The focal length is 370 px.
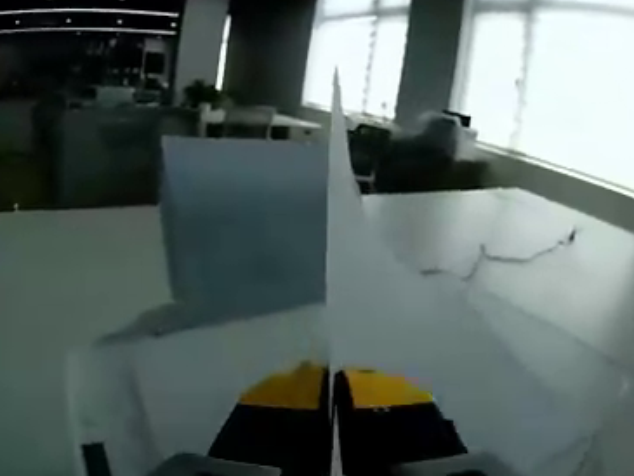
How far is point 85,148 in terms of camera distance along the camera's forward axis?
0.89 meters

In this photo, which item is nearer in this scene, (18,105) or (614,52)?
(614,52)

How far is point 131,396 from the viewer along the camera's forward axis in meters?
0.19

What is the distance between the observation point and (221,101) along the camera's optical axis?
3.42 m

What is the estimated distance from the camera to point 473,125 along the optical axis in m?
2.62

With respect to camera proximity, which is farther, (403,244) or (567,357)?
(403,244)

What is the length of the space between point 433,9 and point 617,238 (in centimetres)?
249.2

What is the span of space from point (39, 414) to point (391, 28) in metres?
3.87

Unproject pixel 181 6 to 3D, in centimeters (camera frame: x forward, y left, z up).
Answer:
(466.0, 216.5, 357.1)

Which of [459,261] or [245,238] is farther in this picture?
[459,261]

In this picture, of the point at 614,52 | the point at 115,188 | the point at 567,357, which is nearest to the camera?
the point at 567,357

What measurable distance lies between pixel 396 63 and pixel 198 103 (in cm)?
201.7

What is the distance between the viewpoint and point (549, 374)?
247 mm

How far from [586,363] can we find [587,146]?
7.434ft

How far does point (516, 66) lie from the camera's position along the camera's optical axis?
7.122 ft

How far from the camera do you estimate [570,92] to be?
1.86 meters

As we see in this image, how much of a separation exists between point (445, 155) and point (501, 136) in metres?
0.52

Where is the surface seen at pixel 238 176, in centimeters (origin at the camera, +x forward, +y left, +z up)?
(35.2, 7.7, 5.9)

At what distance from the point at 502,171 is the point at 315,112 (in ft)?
9.41

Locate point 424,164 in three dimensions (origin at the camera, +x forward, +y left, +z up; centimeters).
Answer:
(249.9, -76.4, 51.4)

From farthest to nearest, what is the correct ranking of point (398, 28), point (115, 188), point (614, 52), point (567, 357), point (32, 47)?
1. point (32, 47)
2. point (398, 28)
3. point (614, 52)
4. point (115, 188)
5. point (567, 357)

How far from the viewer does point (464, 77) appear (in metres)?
2.61

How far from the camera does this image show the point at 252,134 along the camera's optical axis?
324.4 centimetres
